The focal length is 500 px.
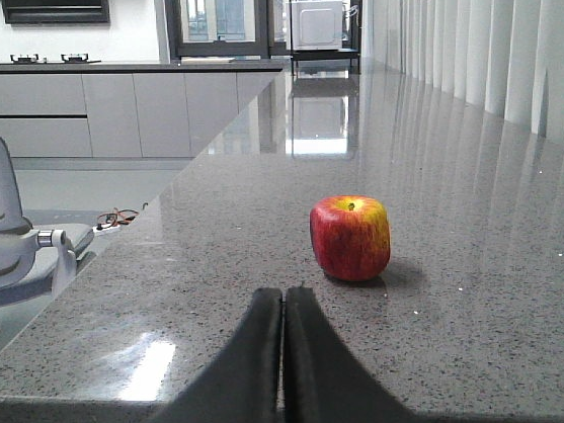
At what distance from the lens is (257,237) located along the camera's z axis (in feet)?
1.754

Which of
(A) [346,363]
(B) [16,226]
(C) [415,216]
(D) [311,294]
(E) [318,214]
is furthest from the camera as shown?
(B) [16,226]

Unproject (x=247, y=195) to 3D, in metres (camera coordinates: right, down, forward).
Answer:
(-0.047, -0.021, 0.679)

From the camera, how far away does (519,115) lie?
1150mm

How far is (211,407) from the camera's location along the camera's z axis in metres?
0.073

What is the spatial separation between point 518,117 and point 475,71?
1.125 feet

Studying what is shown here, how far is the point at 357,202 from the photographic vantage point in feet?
1.426

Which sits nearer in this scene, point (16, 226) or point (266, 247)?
point (266, 247)

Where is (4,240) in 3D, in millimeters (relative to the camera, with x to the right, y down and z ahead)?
(-671, 69, 1227)

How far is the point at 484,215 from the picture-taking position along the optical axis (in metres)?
0.585

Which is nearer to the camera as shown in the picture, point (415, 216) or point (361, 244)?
point (361, 244)

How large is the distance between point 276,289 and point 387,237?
12.11 inches

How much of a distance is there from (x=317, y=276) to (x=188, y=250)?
142 mm

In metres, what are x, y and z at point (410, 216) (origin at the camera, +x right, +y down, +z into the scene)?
(0.151, 0.005, 0.587)

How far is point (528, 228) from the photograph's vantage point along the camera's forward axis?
21.47 inches

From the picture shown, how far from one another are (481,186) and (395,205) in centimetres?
15.3

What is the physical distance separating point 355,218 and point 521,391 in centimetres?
16.9

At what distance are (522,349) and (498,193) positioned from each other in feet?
1.200

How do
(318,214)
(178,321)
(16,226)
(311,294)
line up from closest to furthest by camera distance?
(311,294)
(178,321)
(318,214)
(16,226)

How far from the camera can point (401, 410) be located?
0.248ft

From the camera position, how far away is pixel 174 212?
623mm

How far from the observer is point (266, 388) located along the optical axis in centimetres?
7.9
